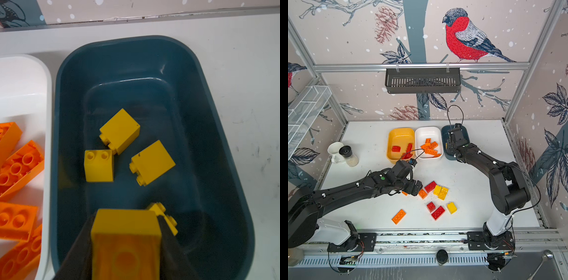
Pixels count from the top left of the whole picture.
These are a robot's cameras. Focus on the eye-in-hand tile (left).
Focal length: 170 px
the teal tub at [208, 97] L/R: Right.
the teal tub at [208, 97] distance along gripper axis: 10.8 cm.
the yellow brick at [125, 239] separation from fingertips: 2.0 cm.
